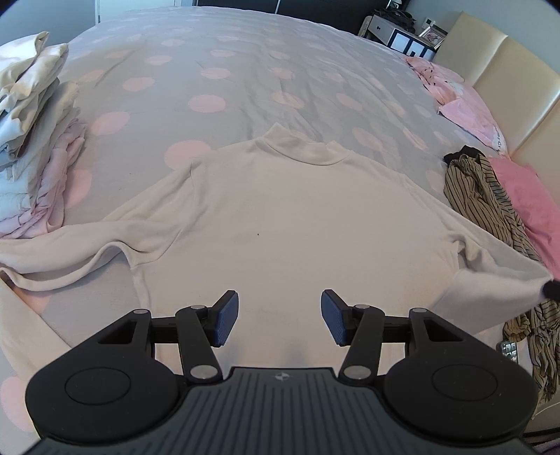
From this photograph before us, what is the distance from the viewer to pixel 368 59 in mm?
873

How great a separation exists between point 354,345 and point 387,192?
40.3 centimetres

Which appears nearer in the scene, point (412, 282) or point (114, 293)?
point (114, 293)

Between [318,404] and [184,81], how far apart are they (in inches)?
23.32

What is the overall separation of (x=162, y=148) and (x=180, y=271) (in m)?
0.20

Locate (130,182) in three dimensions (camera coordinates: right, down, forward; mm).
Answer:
(-206, -71, 309)

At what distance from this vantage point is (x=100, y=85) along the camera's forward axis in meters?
0.41

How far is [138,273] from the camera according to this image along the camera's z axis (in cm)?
24.2

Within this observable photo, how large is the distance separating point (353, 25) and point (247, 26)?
5.088 feet

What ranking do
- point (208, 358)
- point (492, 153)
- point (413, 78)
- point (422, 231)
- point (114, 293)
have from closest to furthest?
1. point (208, 358)
2. point (114, 293)
3. point (422, 231)
4. point (492, 153)
5. point (413, 78)

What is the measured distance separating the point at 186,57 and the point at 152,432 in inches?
29.20

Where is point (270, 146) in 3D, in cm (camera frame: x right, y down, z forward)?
(-1.7, -13.2, 38.3)

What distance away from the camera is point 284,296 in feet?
0.92

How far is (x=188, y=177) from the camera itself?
0.33 metres

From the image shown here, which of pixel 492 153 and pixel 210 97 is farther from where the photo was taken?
pixel 492 153

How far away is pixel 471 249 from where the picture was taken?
1.215 feet

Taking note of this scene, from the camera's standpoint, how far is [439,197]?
0.47 meters

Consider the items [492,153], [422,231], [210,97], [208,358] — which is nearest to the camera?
[208,358]

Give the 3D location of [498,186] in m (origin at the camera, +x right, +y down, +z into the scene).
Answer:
(0.531, -0.118, 0.470)

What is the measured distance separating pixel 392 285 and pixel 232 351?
223 millimetres

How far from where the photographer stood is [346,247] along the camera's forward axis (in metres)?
0.34

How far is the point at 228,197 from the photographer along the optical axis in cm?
33.3
